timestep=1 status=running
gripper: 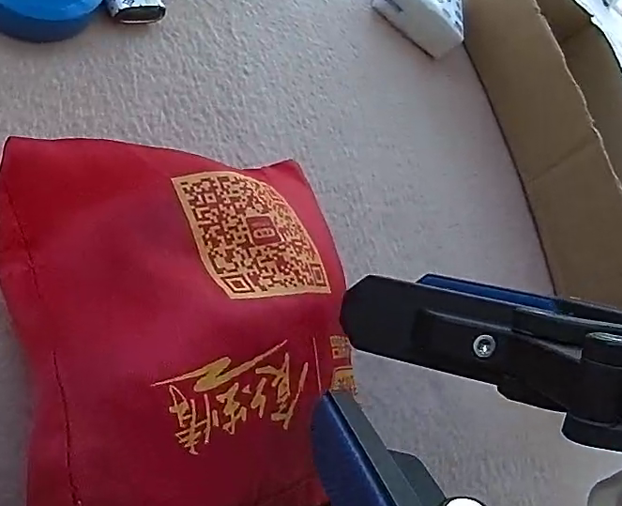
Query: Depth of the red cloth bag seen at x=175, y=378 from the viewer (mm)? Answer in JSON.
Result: {"result_mm": 114}
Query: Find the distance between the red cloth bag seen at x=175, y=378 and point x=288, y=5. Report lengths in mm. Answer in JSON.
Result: {"result_mm": 214}
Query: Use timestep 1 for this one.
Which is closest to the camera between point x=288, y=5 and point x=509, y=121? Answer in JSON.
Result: {"result": "point x=288, y=5"}
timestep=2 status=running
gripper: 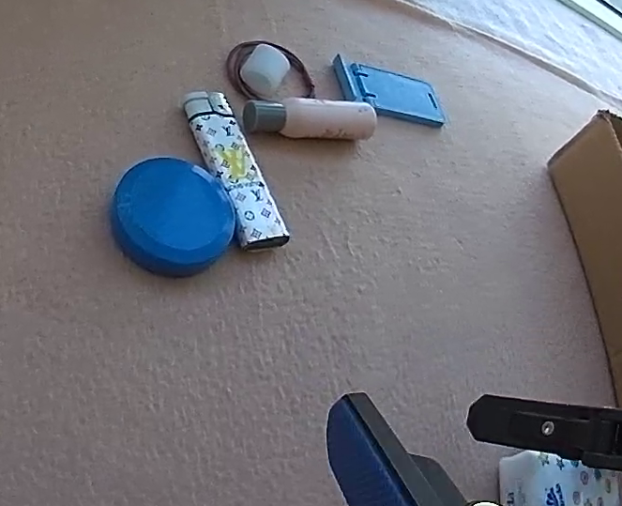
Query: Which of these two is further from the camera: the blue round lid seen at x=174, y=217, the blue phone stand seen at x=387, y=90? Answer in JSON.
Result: {"result": "blue phone stand"}
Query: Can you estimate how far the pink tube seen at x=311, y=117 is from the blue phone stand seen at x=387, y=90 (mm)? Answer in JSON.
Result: {"result_mm": 86}
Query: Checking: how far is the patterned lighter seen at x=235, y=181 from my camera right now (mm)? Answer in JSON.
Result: {"result_mm": 244}
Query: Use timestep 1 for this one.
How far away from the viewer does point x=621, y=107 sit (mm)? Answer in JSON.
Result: {"result_mm": 435}
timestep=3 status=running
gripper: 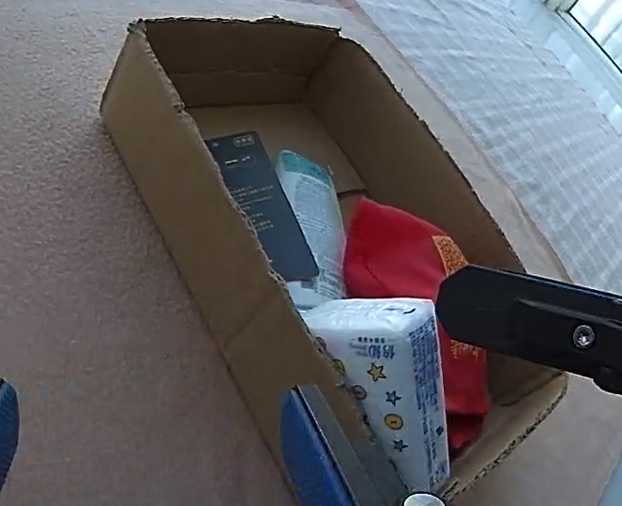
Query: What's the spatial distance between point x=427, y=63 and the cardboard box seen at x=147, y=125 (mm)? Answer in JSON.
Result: {"result_mm": 430}
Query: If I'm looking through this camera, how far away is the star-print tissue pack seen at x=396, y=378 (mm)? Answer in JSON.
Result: {"result_mm": 193}
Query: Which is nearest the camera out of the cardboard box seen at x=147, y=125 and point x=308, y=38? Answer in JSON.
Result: {"result": "cardboard box seen at x=147, y=125"}
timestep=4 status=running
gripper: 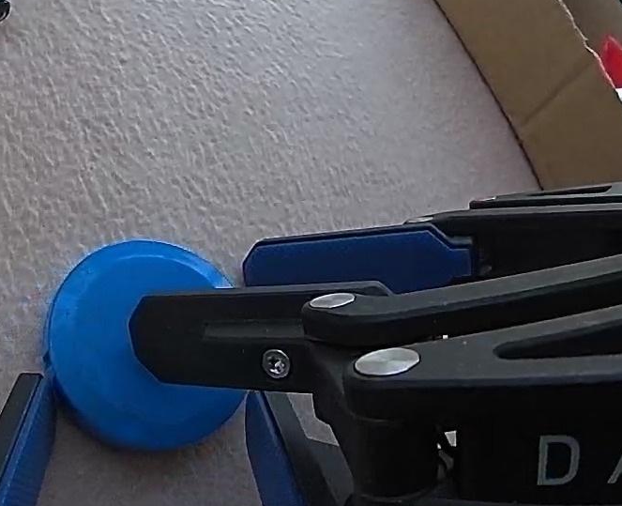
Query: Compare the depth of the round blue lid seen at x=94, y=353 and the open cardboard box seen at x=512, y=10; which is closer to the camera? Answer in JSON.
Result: {"result": "round blue lid"}
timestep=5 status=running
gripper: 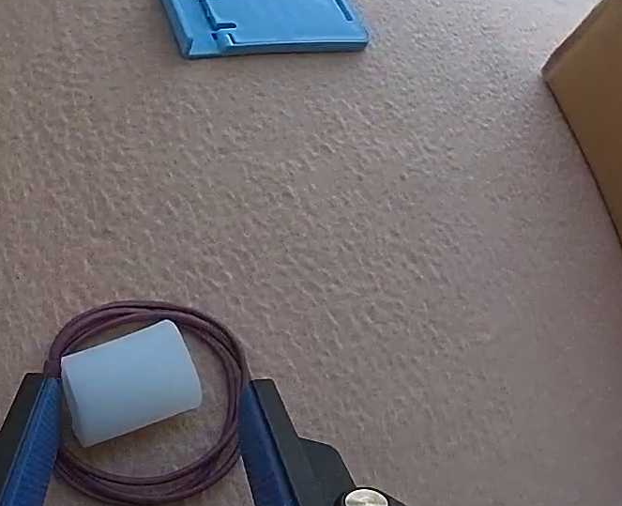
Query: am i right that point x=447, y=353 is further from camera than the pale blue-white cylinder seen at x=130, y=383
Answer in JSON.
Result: {"result": true}
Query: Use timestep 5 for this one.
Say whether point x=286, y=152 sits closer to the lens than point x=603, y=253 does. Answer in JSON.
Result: {"result": true}
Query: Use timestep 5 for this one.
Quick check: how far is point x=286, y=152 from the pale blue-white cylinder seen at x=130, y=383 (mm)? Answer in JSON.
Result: {"result_mm": 87}
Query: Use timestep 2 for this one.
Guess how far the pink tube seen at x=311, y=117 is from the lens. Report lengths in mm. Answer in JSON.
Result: {"result_mm": 279}
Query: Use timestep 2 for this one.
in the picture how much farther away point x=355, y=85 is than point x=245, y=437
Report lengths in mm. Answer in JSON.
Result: {"result_mm": 129}
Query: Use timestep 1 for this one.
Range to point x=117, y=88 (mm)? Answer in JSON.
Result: {"result_mm": 186}
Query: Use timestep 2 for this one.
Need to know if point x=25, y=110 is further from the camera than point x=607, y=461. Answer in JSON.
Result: {"result": true}
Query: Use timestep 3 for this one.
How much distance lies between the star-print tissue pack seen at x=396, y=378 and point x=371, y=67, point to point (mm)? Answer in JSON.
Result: {"result_mm": 234}
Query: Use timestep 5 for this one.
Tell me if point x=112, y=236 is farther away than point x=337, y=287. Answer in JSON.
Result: {"result": false}
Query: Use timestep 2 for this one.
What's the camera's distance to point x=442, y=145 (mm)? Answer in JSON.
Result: {"result_mm": 351}
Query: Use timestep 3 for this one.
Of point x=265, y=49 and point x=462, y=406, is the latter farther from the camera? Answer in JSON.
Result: {"result": false}
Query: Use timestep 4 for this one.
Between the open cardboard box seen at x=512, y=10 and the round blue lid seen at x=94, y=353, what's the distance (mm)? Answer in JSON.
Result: {"result_mm": 253}
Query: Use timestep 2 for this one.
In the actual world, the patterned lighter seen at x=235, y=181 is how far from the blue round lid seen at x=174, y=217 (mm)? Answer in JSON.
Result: {"result_mm": 38}
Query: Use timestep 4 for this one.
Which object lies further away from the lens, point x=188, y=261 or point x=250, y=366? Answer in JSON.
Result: {"result": "point x=188, y=261"}
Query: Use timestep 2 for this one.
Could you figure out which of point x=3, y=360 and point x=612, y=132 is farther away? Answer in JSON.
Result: {"result": "point x=612, y=132"}
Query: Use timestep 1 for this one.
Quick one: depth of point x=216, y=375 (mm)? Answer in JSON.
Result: {"result_mm": 119}
